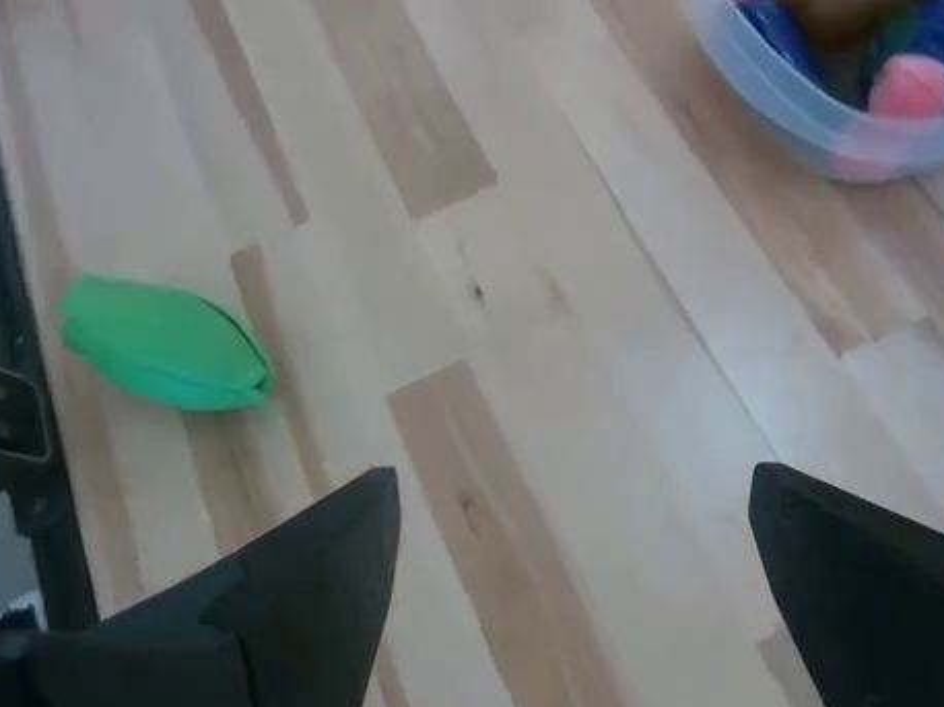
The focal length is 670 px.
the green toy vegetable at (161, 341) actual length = 8.8 centimeters.
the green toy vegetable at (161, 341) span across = 4.7 centimeters.
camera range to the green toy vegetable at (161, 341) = 26.8 centimeters.
